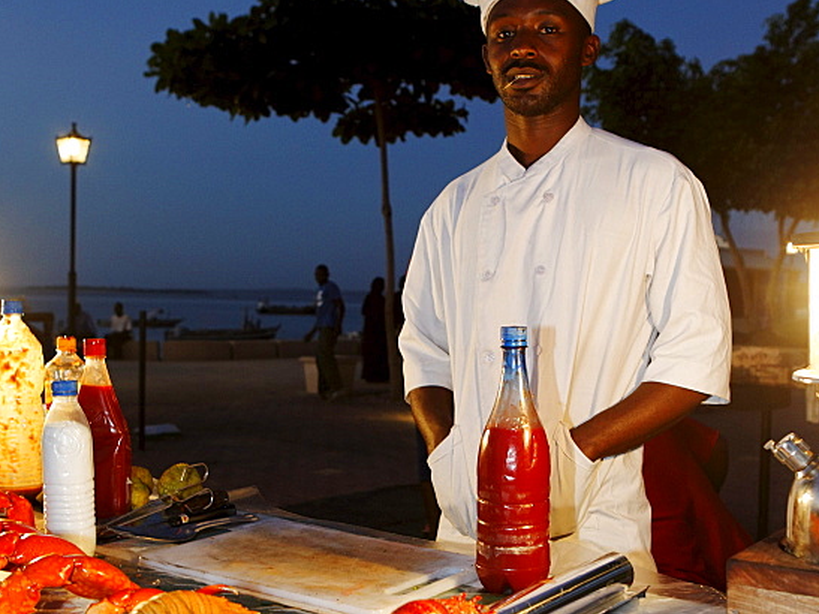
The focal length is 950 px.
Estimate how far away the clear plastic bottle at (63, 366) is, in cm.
276.0
